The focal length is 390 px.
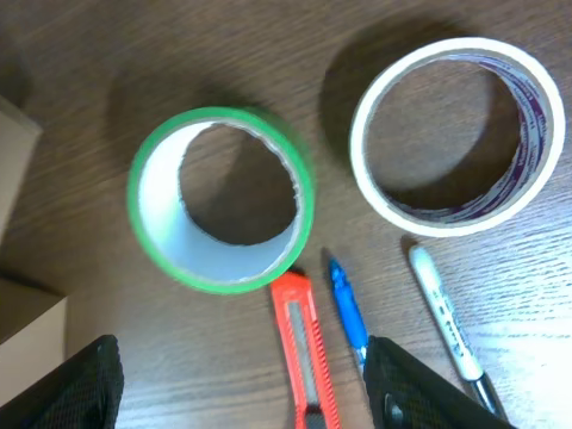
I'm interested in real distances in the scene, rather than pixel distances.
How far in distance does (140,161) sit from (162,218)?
38 mm

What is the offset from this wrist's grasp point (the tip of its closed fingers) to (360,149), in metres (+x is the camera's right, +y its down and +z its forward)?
(0.045, -0.065, 0.094)

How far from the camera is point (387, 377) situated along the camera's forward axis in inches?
3.30

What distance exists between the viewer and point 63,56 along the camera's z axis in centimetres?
21.4

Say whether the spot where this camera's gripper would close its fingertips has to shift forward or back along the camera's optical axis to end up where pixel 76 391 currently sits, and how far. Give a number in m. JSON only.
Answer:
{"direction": "back", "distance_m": 0.027}

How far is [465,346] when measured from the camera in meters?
0.230

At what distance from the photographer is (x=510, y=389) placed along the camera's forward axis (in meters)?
0.245

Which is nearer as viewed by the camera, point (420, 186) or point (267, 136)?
point (267, 136)

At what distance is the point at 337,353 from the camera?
0.250m

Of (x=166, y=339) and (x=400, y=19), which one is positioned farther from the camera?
(x=166, y=339)

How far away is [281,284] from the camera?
0.231 m

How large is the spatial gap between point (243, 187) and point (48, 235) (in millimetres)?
143

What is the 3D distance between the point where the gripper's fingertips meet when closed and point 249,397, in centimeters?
19.7

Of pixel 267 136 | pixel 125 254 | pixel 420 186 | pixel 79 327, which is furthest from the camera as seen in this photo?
pixel 79 327

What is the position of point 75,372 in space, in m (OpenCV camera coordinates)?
(-0.039, 0.030, 0.068)

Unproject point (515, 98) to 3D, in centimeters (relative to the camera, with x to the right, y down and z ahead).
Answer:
(11.0, -5.6, 19.8)

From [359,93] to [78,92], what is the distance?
163 millimetres

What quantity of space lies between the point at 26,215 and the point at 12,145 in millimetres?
87

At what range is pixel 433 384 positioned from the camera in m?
0.071

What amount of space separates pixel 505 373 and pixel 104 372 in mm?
242

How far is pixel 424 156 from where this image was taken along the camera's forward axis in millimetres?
211

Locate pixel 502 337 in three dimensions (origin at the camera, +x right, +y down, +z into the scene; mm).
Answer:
(124, 71, 236)

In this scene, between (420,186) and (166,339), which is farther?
(166,339)

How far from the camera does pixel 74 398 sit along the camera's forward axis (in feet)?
0.217

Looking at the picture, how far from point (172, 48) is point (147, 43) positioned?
0.015m

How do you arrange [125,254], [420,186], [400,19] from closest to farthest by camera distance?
[400,19] → [420,186] → [125,254]

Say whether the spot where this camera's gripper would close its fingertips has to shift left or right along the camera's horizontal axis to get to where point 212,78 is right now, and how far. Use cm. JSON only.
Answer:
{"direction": "left", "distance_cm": 3.0}
